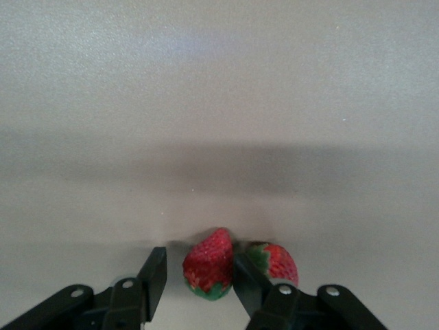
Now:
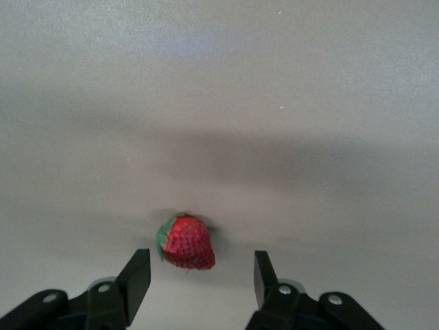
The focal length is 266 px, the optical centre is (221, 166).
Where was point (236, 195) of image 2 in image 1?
[305, 212]
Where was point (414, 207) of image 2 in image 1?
out of view
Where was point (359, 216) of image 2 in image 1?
[427, 219]
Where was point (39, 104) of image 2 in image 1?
[98, 142]
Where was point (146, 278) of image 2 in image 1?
on the gripper
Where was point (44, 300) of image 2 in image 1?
on the gripper
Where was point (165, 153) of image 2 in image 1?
[231, 178]
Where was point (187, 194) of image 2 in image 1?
[255, 218]
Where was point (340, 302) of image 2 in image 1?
on the gripper
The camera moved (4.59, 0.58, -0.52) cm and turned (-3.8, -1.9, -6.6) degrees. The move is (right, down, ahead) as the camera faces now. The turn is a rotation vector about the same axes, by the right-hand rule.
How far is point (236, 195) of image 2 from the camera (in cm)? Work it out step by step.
Match in image 1: (305, 212)
Lens distortion: small
With the camera's turn undone = (305, 212) rotated by (3.8, 1.9, 6.6) degrees = (309, 204)
Parallax in x = 309 - 236 = 73 px
Pixels from centre = 309 - 221 = 88 px
Depth = (focal length * move right - pixels from centre * move ahead) / parallax = (266 * 4.59 - 88 * (-0.52)) / 73 = (1220.94 - (-45.76)) / 73 = 1266.7 / 73 = 17.4 cm
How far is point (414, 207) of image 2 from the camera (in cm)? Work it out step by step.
Match in image 1: out of view, so can't triangulate
Depth by eye ~ 17.8 cm
